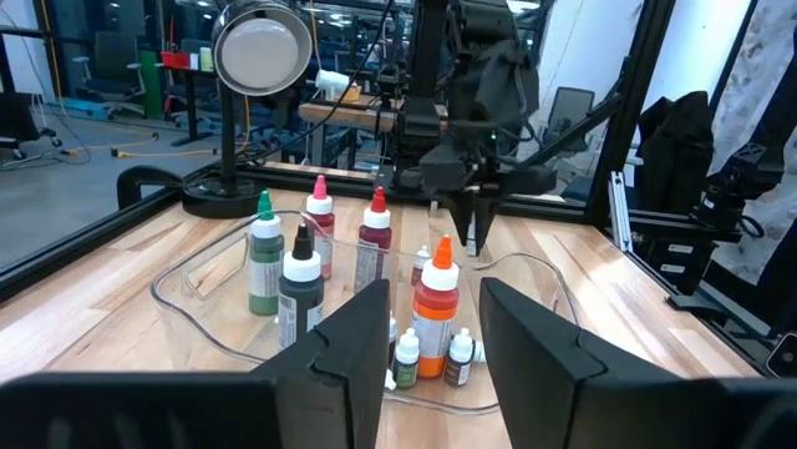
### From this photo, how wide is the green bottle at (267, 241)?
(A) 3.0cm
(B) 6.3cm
(A) 3.0cm

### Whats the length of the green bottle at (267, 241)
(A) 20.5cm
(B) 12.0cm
(B) 12.0cm

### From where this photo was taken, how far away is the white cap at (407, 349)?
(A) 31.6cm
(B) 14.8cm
(A) 31.6cm

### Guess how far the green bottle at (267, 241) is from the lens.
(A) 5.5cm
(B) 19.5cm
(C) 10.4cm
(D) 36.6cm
(D) 36.6cm

